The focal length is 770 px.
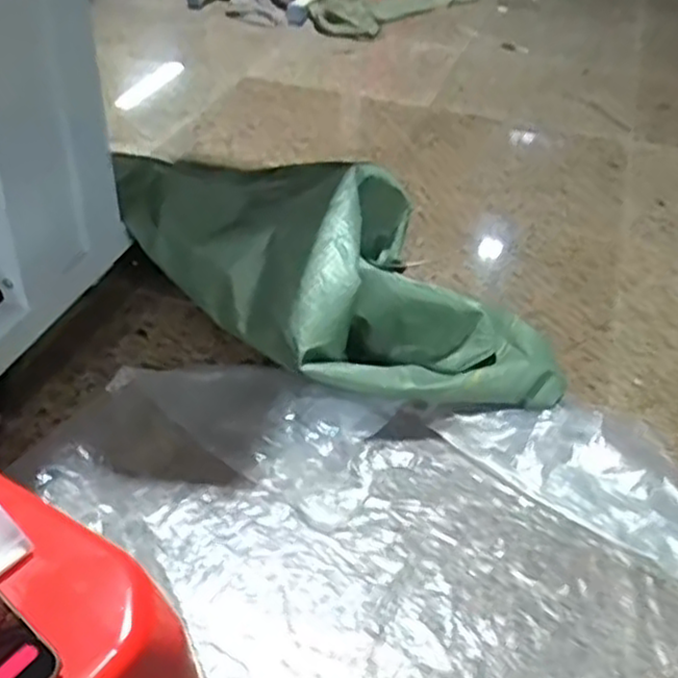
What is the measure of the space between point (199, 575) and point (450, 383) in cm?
53.7

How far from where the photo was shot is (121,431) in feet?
4.114

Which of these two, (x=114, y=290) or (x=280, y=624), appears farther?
(x=114, y=290)

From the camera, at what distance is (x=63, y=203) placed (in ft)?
4.287

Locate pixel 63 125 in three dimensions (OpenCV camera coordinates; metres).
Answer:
(-0.448, -0.346, 1.253)

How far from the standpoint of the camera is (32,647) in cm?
41.6

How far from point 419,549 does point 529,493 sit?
0.715 feet

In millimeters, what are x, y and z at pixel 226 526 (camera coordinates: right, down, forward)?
(-167, 279, 1133)

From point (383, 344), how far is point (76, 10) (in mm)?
741

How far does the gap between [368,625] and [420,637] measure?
0.070 m

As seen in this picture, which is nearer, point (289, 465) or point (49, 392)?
point (289, 465)

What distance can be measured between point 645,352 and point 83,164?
3.671 feet

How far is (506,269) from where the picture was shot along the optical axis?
177.8cm

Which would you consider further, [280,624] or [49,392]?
[49,392]

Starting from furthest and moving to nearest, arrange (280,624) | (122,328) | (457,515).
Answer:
(122,328) → (457,515) → (280,624)

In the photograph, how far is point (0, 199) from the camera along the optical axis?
3.778 ft

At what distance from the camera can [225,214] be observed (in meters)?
1.535

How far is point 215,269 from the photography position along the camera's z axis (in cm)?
139.2

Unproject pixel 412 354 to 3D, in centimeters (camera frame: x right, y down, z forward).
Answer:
(13.3, 2.9, 140.4)

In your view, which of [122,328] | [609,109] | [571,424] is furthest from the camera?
[609,109]

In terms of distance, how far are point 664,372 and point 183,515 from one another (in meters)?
0.941

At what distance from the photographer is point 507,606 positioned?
3.477 ft

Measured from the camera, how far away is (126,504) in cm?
113.4
